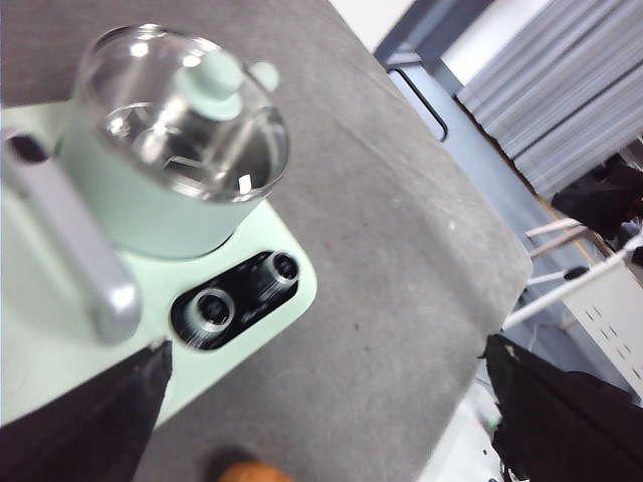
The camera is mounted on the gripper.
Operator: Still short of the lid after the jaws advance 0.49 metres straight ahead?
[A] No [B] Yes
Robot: A
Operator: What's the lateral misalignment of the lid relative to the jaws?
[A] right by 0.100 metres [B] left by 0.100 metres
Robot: B
